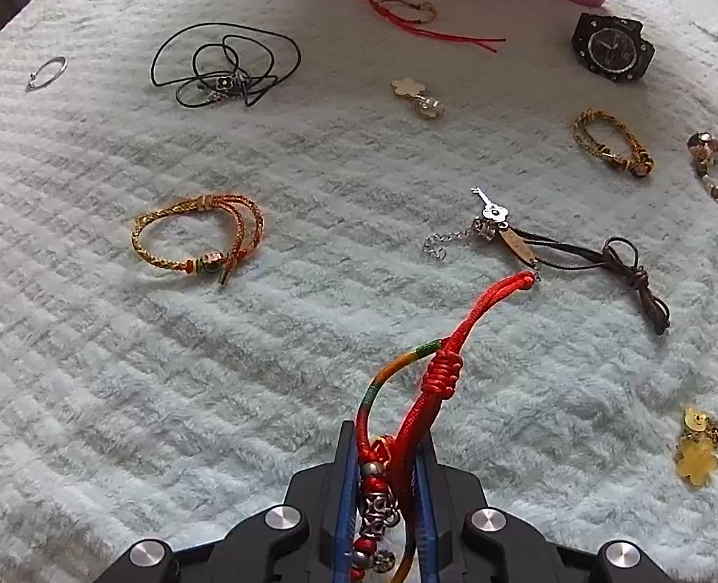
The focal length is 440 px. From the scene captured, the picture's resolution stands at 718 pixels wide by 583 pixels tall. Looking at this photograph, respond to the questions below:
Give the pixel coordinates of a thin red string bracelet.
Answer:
[421,13]

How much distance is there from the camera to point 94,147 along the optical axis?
0.751 ft

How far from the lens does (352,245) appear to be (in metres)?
0.19

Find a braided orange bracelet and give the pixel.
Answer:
(202,235)

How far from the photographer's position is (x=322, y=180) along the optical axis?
0.21 metres

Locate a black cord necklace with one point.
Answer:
(223,63)

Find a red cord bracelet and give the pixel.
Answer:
(443, 362)

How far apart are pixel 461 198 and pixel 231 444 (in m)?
0.15

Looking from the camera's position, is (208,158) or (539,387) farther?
(208,158)

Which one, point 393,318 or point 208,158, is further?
point 208,158

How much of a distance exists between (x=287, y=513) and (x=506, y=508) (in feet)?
0.31

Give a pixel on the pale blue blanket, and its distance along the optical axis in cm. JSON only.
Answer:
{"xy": [26, 304], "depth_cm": 17.6}

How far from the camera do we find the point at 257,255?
0.19 meters

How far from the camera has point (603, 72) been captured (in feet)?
0.90

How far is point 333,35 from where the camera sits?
0.927 ft

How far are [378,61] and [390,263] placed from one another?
160 millimetres

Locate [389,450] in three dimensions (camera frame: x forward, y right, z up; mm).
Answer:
(105, 7, -40)

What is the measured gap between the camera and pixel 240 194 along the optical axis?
204 mm

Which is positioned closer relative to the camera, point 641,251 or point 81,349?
point 81,349

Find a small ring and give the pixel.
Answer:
[49,73]

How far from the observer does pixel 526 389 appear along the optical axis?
0.15 meters

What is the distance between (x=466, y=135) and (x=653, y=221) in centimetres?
11.4

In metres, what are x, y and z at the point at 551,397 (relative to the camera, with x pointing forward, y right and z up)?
(0.153, 0.073, -0.040)
